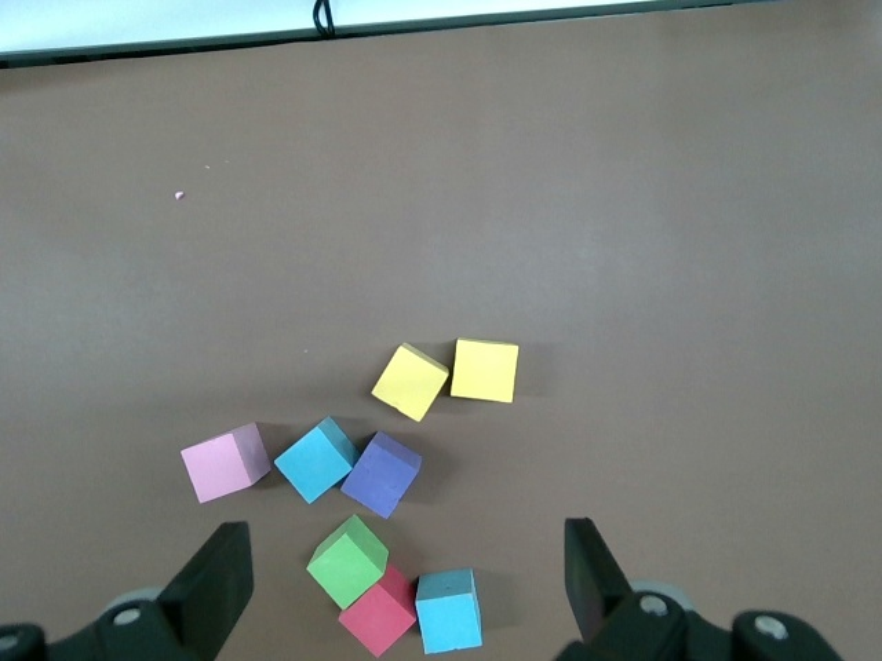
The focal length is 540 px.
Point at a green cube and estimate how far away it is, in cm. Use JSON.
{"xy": [345, 561], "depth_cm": 56.0}
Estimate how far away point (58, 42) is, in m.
0.605
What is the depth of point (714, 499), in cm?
60.5
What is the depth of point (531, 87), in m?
0.598
